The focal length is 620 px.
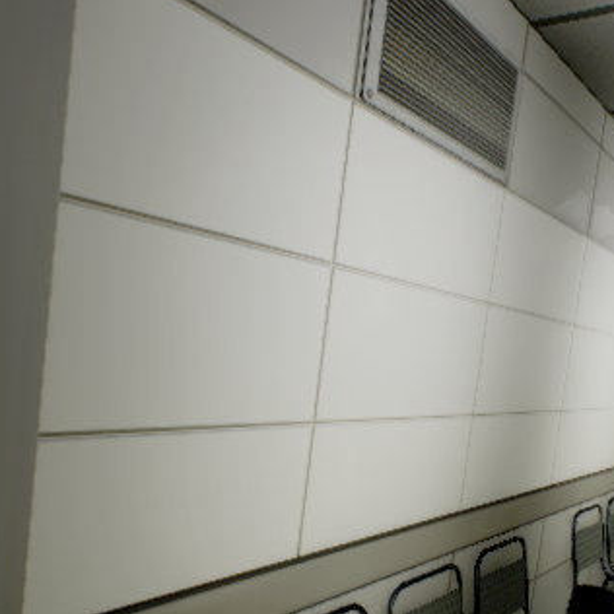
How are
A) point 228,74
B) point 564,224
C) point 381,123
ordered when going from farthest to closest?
point 564,224 → point 381,123 → point 228,74

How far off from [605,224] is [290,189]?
2.50 metres

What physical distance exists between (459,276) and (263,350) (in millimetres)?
1034

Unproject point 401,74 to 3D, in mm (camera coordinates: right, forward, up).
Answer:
(322, 2101, 739)

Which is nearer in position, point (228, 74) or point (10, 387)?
point (10, 387)

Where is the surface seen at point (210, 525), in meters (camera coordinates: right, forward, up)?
(-0.25, 1.70, -0.60)

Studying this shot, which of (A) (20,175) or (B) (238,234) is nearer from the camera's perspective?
(A) (20,175)

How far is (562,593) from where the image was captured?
12.0 feet

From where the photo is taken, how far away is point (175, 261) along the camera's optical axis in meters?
1.60

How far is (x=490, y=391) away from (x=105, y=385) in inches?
71.2

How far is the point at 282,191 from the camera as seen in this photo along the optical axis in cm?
181

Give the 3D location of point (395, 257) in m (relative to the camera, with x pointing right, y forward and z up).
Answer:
(0.32, 2.18, 0.16)

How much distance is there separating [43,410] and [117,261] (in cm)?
36

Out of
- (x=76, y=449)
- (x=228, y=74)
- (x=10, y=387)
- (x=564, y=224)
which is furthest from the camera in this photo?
(x=564, y=224)

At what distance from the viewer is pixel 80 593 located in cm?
146

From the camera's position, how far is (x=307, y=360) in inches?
75.6

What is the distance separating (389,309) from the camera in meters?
2.18

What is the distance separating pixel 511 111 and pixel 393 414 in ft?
4.54

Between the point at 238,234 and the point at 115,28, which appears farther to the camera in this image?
the point at 238,234

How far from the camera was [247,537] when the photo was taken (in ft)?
5.89

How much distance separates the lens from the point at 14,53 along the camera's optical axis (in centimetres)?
131

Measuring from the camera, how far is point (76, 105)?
1.42 metres

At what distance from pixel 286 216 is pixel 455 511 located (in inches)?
59.6
